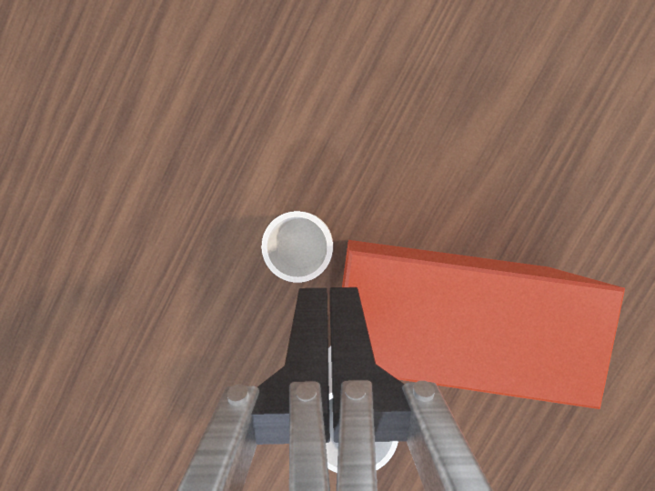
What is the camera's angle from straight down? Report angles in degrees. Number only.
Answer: 6
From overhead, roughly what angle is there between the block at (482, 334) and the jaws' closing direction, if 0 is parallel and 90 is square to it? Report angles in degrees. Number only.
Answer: 9
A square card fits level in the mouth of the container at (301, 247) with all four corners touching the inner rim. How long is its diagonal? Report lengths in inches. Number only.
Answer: 1
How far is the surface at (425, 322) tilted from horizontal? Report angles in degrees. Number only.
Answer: 0
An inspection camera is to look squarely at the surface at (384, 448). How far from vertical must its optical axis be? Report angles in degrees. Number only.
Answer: 88
